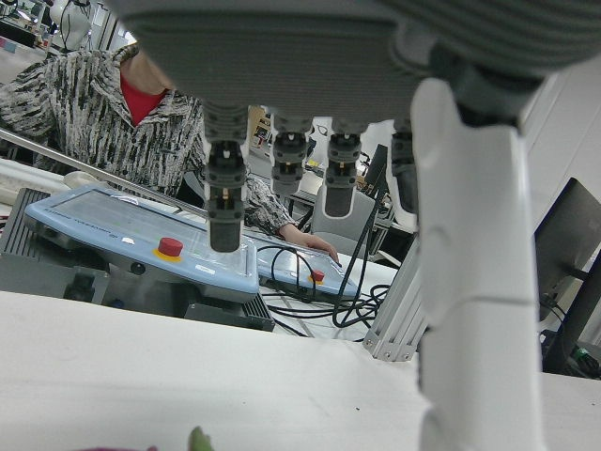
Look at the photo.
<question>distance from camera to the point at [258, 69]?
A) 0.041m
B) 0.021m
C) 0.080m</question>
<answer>C) 0.080m</answer>
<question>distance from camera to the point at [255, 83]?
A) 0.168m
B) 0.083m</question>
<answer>B) 0.083m</answer>
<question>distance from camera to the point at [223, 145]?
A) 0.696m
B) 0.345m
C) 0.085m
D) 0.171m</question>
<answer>D) 0.171m</answer>
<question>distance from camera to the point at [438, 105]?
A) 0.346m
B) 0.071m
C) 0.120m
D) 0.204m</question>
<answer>B) 0.071m</answer>
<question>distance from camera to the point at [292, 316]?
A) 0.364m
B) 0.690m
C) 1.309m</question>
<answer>B) 0.690m</answer>
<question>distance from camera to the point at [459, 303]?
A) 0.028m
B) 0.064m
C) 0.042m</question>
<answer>B) 0.064m</answer>
